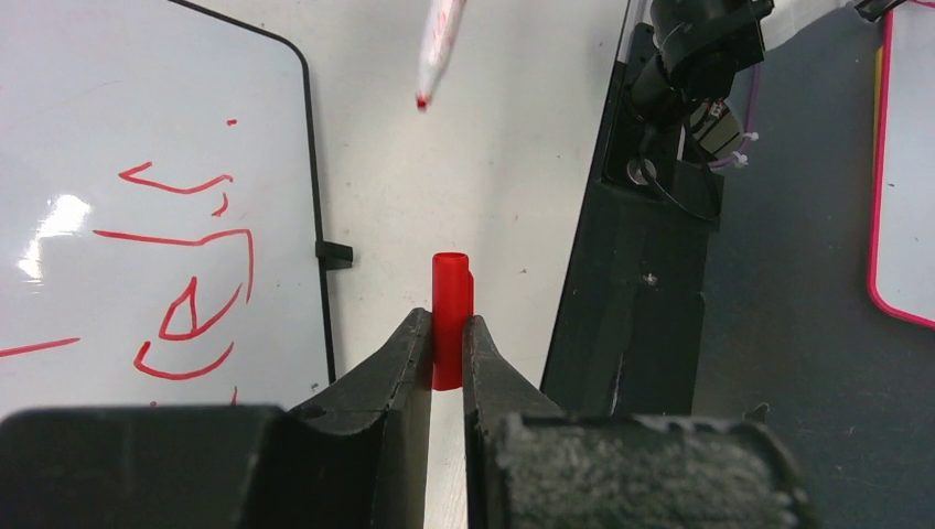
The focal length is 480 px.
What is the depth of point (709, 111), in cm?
49.6
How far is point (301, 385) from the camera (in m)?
0.325
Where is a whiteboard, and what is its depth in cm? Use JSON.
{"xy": [163, 291], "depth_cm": 28.8}
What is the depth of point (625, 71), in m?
0.493
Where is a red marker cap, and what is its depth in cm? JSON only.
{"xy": [452, 280], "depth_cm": 14.0}
